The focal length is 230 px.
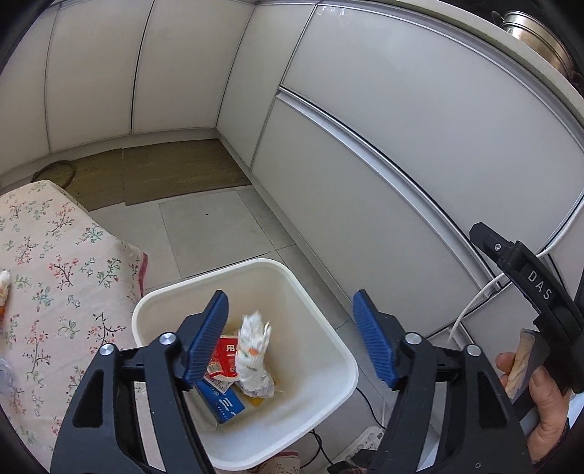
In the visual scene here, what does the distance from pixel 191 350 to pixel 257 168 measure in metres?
0.728

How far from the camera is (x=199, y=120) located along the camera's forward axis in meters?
0.851

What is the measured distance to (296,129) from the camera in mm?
551

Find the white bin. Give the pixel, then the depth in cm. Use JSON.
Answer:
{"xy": [329, 332], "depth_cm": 27.6}

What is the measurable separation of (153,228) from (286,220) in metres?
0.422

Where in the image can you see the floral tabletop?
(58, 262)

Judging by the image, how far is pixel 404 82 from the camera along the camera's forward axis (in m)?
0.307

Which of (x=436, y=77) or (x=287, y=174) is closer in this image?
(x=436, y=77)

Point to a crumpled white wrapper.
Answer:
(254, 355)

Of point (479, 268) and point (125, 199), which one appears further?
point (125, 199)

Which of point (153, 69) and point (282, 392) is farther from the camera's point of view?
point (153, 69)

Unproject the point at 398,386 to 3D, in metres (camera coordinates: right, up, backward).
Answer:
(0.037, -0.052, -0.060)

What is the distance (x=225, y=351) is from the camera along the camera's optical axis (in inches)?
12.72

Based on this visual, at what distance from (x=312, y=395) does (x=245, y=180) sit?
785 mm

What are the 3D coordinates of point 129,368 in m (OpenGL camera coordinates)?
(-0.060, -0.048, -0.057)

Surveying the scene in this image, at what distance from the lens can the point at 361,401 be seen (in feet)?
1.478

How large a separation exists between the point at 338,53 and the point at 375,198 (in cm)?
35.8

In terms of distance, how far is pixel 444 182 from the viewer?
0.314 meters

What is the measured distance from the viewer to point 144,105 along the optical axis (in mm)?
631

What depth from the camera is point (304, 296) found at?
29.9 centimetres
